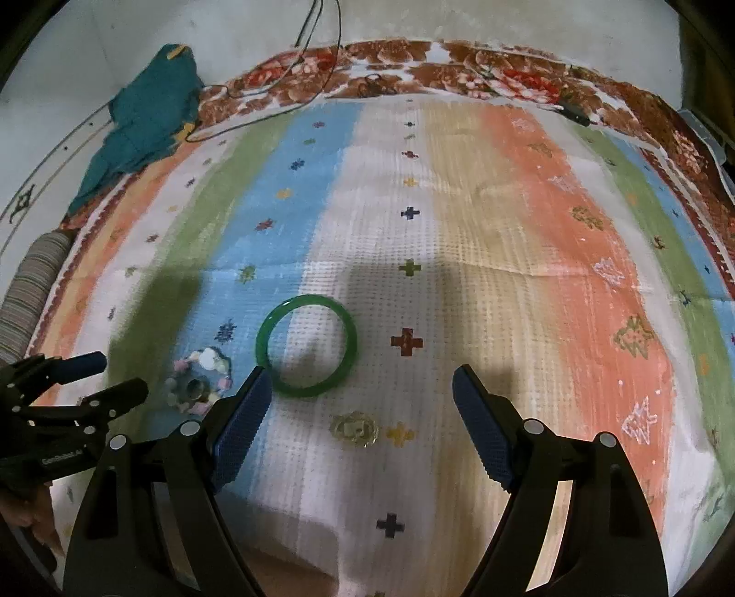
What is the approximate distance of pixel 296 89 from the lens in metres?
0.507

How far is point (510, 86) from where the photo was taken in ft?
1.372

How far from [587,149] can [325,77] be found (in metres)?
0.582

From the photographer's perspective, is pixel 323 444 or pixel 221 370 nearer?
pixel 323 444

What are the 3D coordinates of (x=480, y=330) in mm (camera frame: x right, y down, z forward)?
(74, 20, 175)

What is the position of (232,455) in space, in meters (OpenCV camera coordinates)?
(-0.042, 0.049, 0.071)

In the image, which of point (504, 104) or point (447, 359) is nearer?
point (447, 359)

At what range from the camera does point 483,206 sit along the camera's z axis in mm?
239

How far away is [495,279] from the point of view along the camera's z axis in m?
0.193

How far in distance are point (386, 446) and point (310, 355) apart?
77 mm

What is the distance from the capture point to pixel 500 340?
16.9 cm

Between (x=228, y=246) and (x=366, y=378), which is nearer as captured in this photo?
(x=366, y=378)

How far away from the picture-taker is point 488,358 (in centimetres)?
16.5

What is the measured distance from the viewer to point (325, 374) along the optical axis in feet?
0.576

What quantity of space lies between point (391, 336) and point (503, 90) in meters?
0.582

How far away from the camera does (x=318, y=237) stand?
0.241 metres

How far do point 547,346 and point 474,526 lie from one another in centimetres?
12.4

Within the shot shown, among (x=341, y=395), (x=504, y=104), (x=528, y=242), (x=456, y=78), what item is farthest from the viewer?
(x=456, y=78)

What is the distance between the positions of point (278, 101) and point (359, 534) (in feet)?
2.351

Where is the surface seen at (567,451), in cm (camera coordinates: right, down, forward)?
(6.2, 4.7, 6.1)

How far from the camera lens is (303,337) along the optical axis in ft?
0.630

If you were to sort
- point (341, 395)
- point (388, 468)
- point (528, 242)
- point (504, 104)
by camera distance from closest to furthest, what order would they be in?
1. point (388, 468)
2. point (341, 395)
3. point (528, 242)
4. point (504, 104)

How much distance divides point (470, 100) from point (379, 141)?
0.800 feet
